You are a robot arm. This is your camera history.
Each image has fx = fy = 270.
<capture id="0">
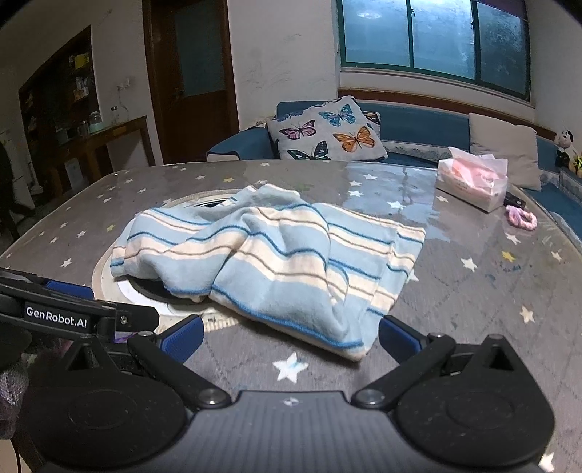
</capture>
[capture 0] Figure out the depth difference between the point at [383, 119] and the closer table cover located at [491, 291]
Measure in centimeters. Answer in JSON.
{"value_cm": 134}
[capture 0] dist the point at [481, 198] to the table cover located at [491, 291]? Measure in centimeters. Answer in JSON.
{"value_cm": 21}
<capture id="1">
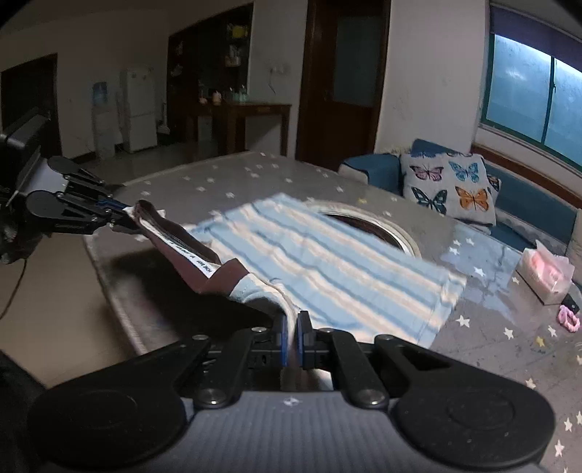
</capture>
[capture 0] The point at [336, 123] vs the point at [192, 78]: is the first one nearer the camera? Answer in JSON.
{"value": true}
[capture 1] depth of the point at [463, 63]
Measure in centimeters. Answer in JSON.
{"value_cm": 129}
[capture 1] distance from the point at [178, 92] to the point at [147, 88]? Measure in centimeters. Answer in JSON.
{"value_cm": 59}
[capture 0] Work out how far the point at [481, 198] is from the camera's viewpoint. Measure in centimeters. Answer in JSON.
{"value_cm": 35}
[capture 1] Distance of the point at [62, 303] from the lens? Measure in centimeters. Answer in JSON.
{"value_cm": 103}
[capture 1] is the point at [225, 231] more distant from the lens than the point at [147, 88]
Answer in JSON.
{"value": false}
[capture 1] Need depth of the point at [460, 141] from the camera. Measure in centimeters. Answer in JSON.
{"value_cm": 160}
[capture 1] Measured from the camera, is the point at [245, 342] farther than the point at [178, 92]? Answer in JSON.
{"value": false}
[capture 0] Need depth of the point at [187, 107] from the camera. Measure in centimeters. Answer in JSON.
{"value_cm": 213}
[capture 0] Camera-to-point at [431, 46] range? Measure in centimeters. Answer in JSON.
{"value_cm": 172}
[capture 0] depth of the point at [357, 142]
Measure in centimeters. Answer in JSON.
{"value_cm": 140}
